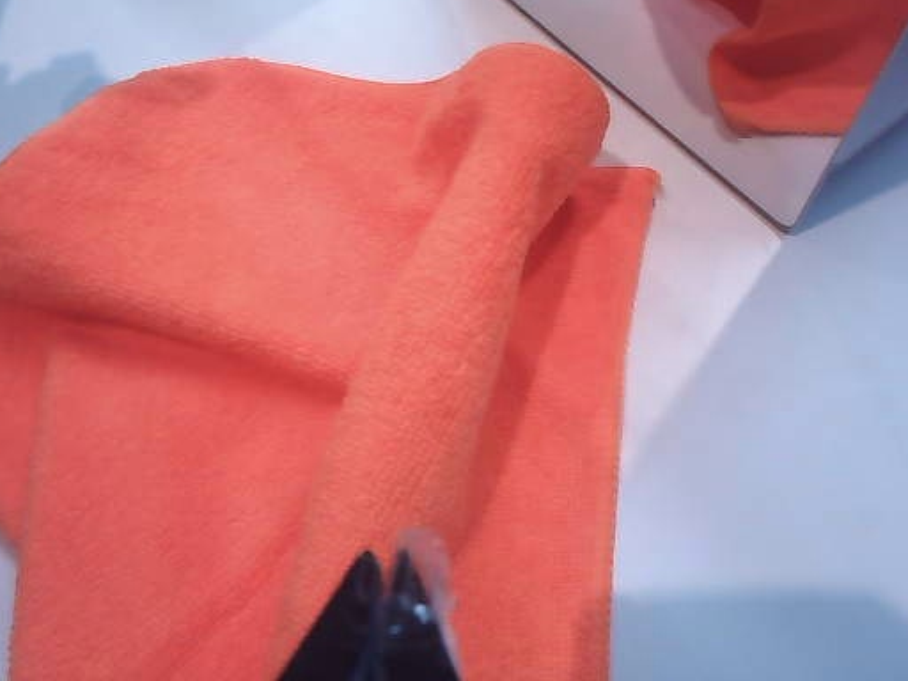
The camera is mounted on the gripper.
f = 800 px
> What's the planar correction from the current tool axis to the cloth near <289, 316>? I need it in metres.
Left 0.048 metres, down 0.066 metres.
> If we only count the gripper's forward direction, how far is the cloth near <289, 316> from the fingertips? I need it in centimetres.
~14.0 centimetres.
